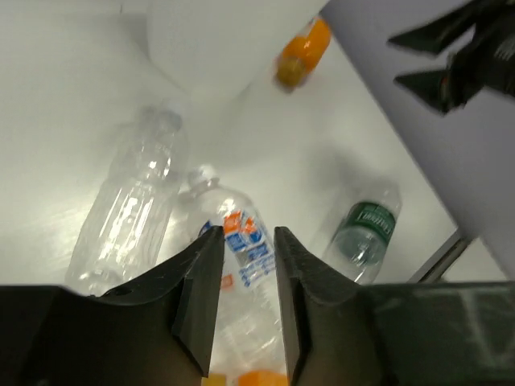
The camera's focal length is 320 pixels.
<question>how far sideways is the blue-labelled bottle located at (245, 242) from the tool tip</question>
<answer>Probably 6 mm left.</answer>
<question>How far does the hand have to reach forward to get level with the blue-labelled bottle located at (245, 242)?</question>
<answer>Estimated 64 mm.</answer>
